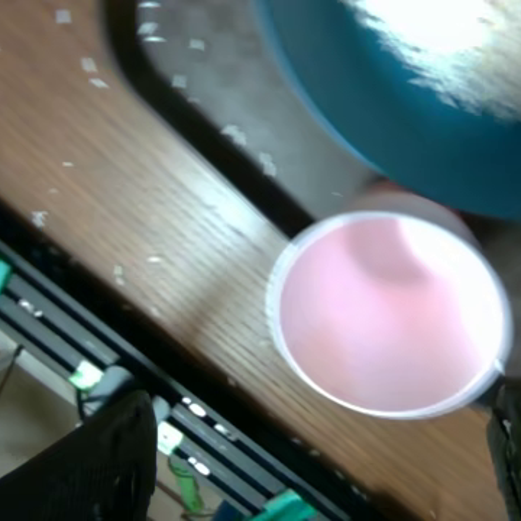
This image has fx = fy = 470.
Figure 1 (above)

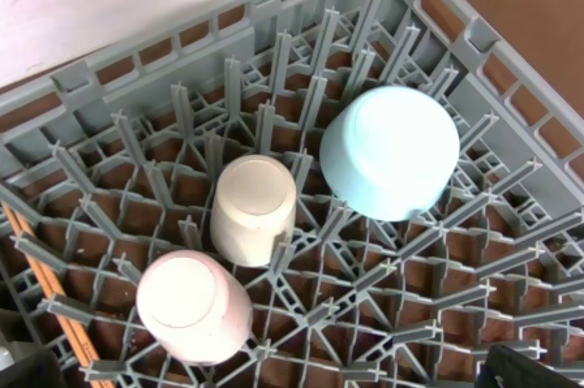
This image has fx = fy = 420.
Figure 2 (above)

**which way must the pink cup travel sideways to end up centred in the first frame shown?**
left

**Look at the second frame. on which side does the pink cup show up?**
left

